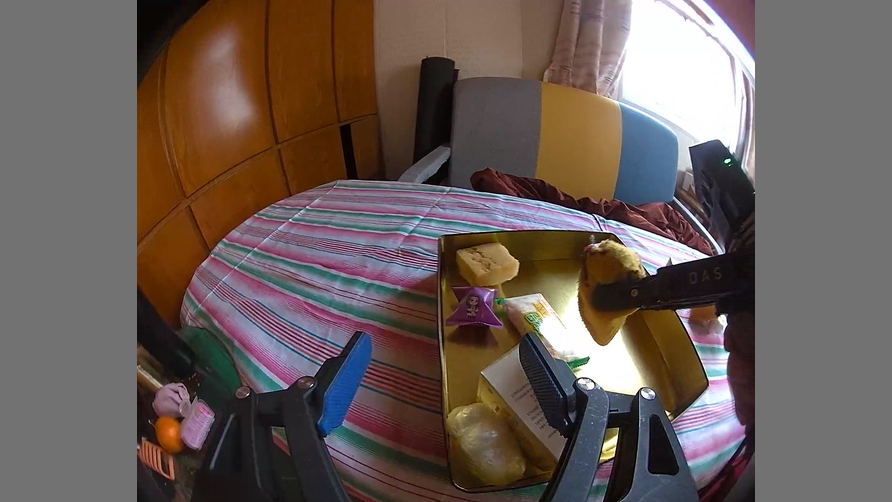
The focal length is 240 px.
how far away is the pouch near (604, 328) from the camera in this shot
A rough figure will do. 6 inches
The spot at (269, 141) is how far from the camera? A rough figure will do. 21 inches
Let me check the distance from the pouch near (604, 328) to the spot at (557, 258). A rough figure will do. 8 inches
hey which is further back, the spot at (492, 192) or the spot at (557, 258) the spot at (492, 192)
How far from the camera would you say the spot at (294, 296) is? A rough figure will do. 11 inches
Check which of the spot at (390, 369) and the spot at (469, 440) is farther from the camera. the spot at (390, 369)
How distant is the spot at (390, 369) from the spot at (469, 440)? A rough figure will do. 4 inches
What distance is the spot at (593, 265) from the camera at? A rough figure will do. 6 inches
